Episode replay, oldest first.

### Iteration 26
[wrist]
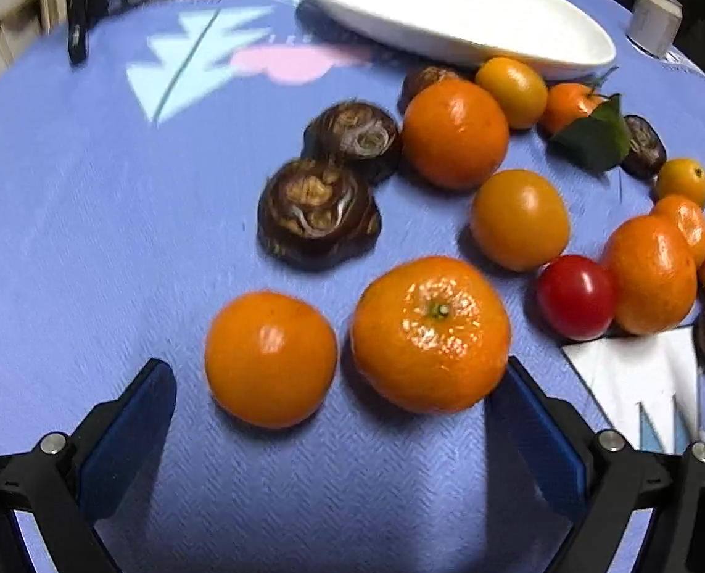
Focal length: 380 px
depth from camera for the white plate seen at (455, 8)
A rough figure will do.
About 25 cm.

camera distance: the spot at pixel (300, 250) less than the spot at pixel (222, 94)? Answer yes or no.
Yes.

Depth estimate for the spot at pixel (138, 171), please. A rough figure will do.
About 15 cm.

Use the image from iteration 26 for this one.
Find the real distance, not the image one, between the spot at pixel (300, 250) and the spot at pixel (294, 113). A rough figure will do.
About 9 cm.


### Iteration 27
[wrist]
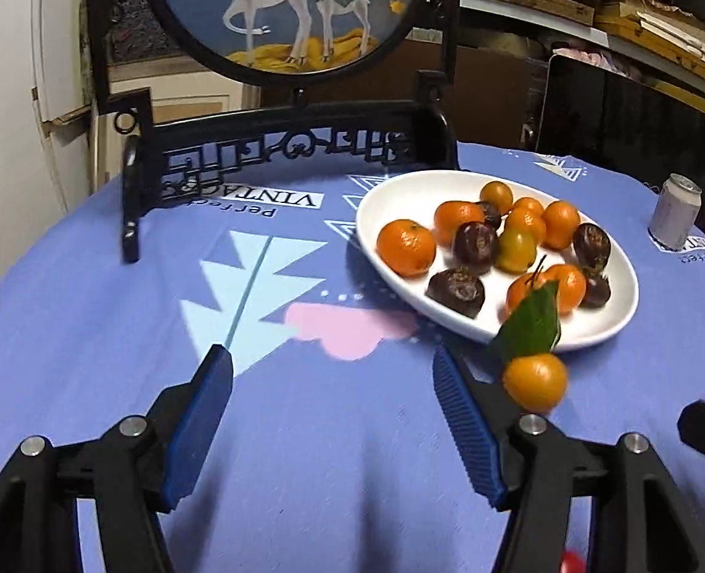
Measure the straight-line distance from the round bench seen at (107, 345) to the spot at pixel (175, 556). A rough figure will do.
About 15 cm.

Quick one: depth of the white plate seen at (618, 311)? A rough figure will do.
About 24 cm.

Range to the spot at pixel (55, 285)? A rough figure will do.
About 25 cm.

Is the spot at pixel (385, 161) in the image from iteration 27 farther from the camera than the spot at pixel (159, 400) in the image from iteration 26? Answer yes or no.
Yes.

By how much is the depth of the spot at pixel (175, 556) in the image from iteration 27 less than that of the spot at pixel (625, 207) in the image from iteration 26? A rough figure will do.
3 cm.

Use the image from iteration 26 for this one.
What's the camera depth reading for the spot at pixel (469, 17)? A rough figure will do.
About 25 cm.

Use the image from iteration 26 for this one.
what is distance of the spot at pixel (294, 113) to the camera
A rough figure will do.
About 17 cm.

